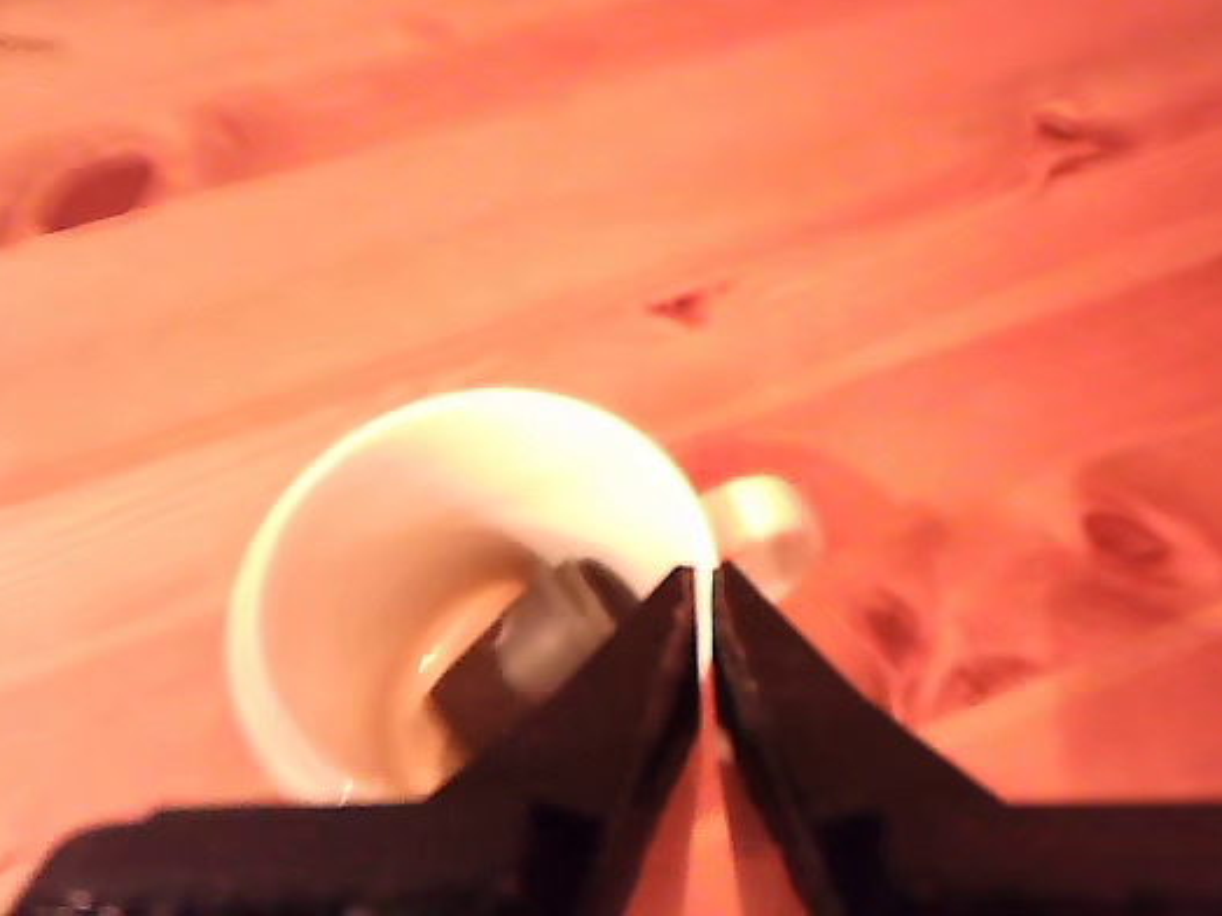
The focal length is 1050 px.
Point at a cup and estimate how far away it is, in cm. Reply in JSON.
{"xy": [389, 554], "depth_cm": 21.6}
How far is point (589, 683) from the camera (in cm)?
9.7
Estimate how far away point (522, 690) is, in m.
0.221
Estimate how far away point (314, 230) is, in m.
0.332
